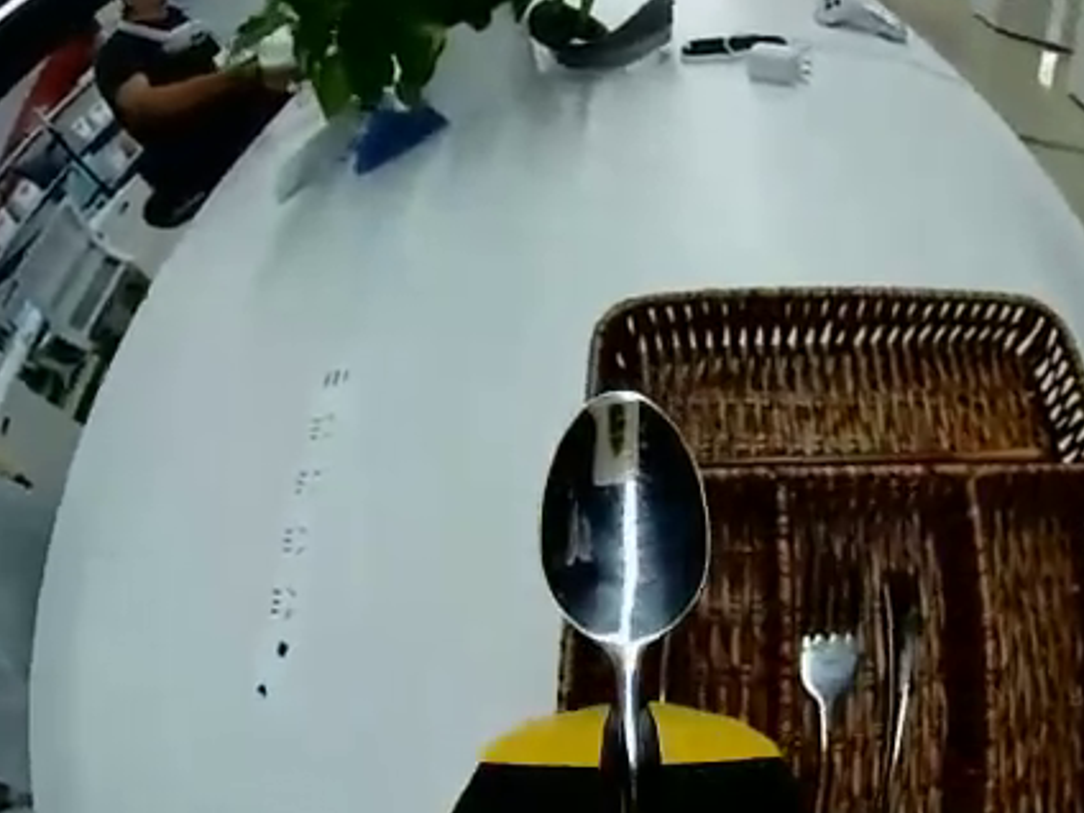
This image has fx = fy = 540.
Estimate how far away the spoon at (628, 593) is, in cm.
12.9
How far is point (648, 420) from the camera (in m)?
0.13
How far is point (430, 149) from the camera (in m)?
0.49
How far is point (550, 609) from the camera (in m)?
0.26
